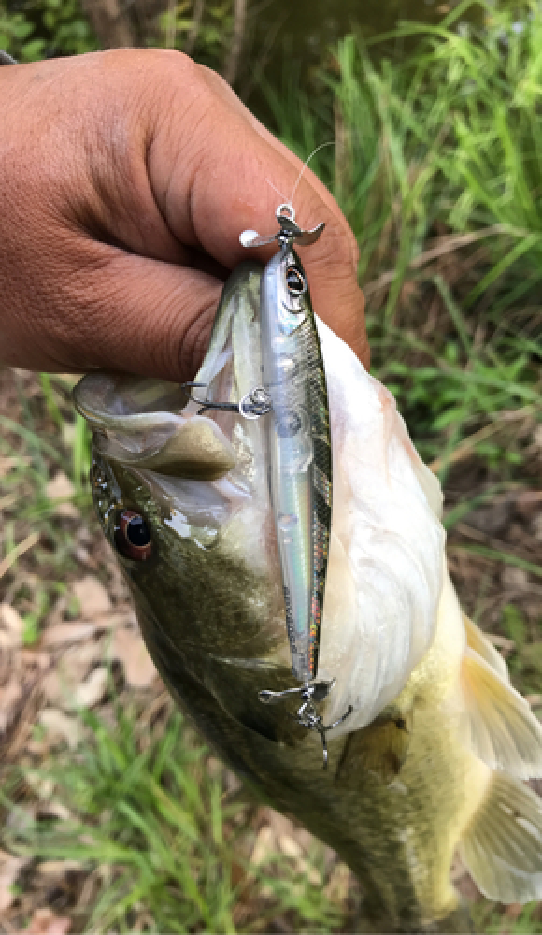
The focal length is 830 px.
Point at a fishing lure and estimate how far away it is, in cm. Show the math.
Location: (294, 457)
Endpoints: (283, 204), (322, 743)
Size in pixels = √((322 − 283)² + (743 − 204)²) = 540 px
True size ≈ 10.5 cm
Distance from the camera = focal length × true size / size in pixels = 830 × 10.5 / 540 = 16.1 cm
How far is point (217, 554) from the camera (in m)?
0.173
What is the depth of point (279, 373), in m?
0.159
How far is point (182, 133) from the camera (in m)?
0.185
